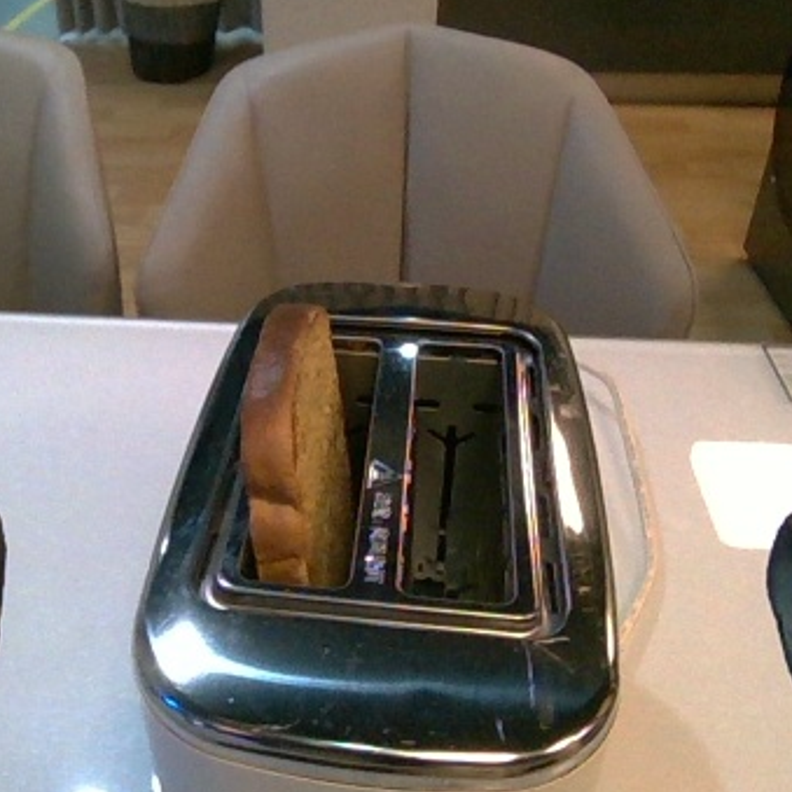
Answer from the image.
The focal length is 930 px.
Operator: Looking down from my wrist, is the bread off to my left? True or false?
Robot: true
Operator: How far ahead of your fingertips is the bread, counting only the way the gripper faces, in centimeters? Tell me briefly.
Robot: Depth-wise, along the approach, the bread lies in front of the fingers by 16.8 centimetres.
